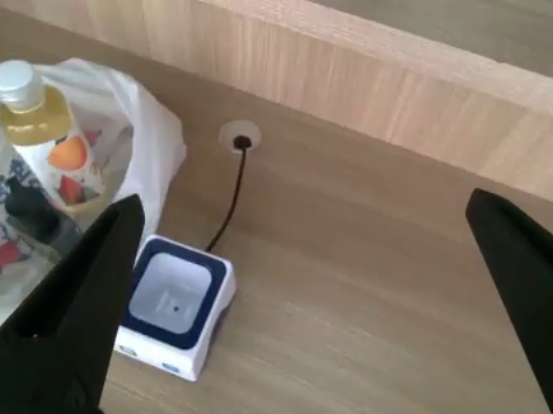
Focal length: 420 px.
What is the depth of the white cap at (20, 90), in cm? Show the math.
Physical size ~ 4.5 cm
Opposite edges: (5, 61), (29, 108)
Size in the image = sqrt((29 - 5)**2 + (108 - 61)**2) = 53 px
Distance = focal length * physical size / size in the image = 420 * 4.5 / 53 = 35.7 cm
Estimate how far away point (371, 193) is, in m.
0.533
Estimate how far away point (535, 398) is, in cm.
42.7
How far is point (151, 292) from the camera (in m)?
0.392
